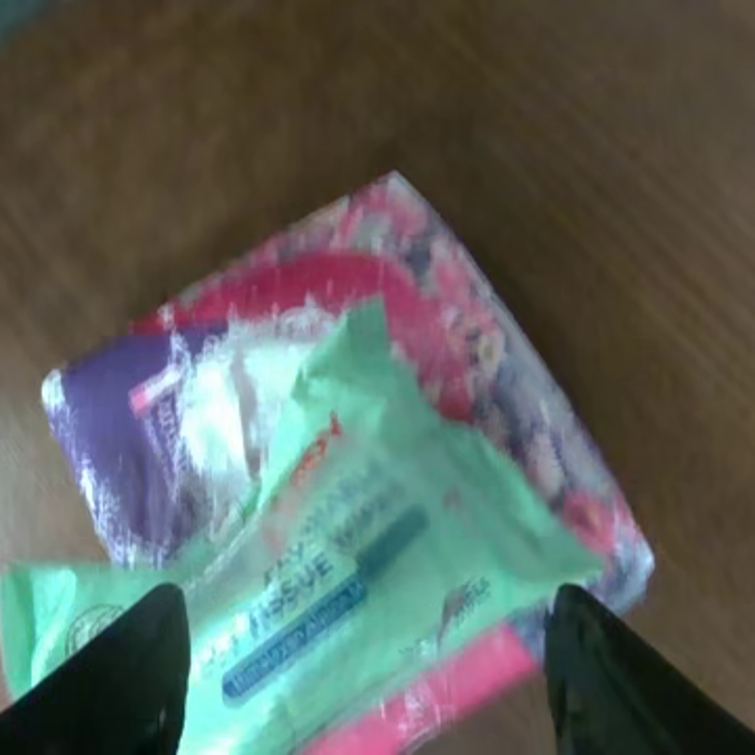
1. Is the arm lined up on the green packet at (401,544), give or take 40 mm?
yes
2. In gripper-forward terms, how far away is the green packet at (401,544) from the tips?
34 mm
